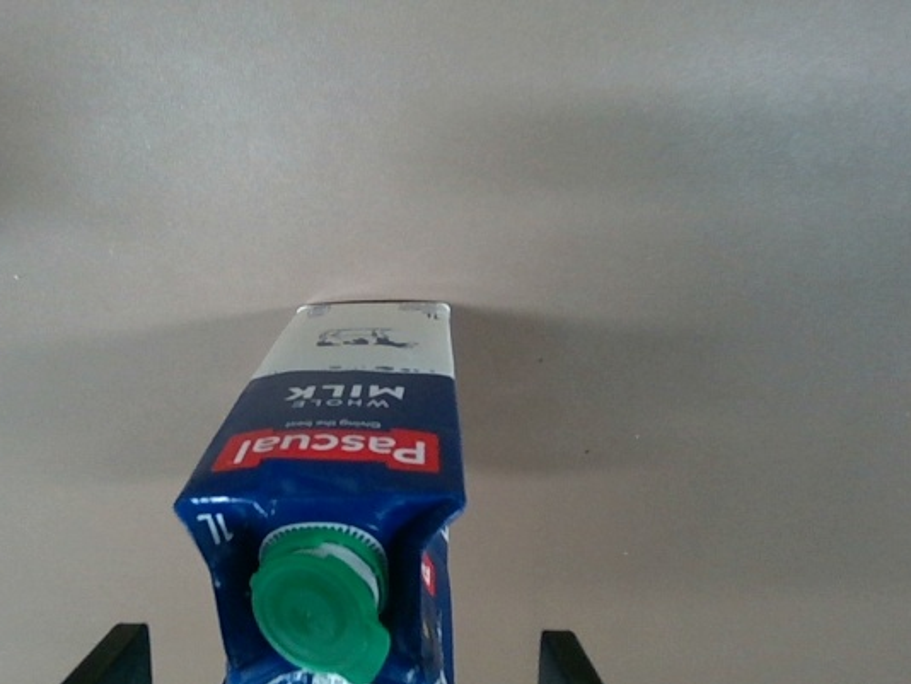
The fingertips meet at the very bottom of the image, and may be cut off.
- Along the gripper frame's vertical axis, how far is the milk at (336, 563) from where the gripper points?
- Up: 3.2 centimetres.
